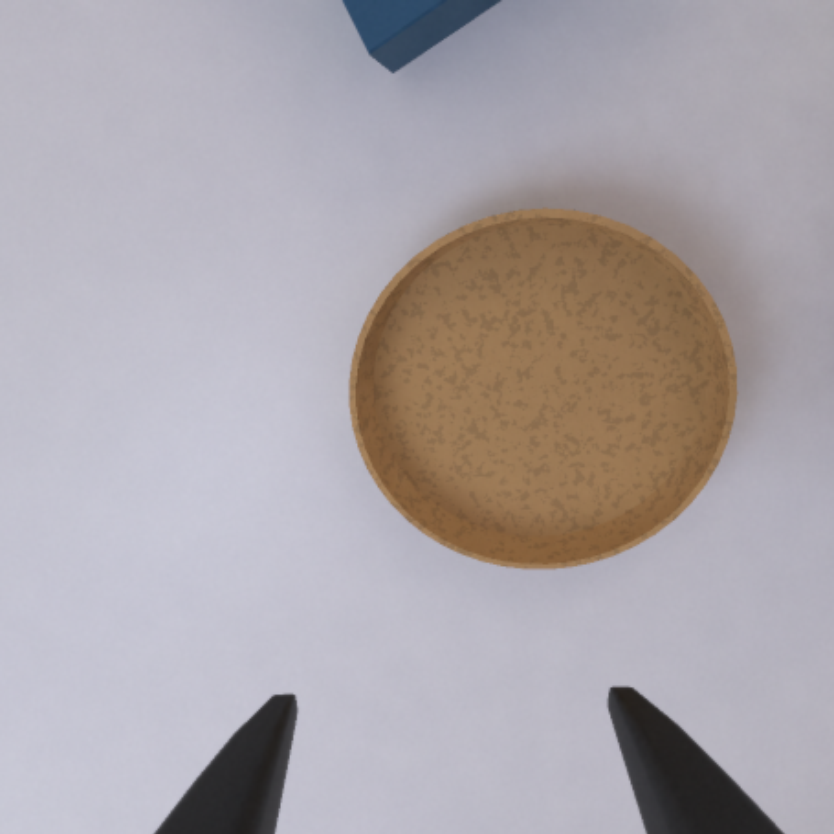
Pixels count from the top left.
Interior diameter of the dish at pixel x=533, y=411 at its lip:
0.097 metres
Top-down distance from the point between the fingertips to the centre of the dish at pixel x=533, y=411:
0.038 metres
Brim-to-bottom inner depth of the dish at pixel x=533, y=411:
0.012 metres
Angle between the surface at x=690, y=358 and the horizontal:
0 degrees
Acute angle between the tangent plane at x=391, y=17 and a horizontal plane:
0 degrees
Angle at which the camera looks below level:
66 degrees
